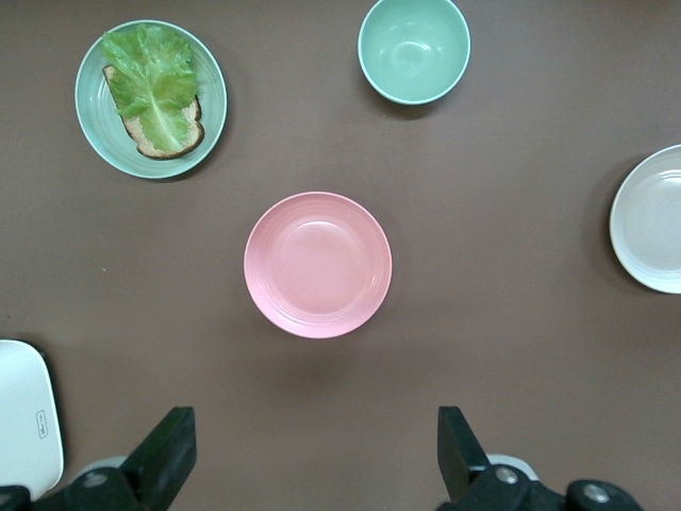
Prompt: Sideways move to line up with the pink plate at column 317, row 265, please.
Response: Left 2.7 cm

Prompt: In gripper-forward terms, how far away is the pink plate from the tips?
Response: 41.1 cm

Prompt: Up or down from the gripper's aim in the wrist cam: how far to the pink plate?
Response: Up 1.9 cm

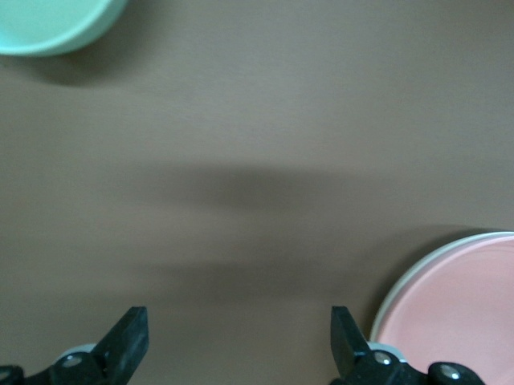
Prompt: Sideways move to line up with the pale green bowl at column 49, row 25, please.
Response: Left 12.3 cm

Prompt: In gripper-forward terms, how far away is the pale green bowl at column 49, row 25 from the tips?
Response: 4.6 cm

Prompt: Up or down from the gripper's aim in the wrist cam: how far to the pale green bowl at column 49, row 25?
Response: Up 16.7 cm

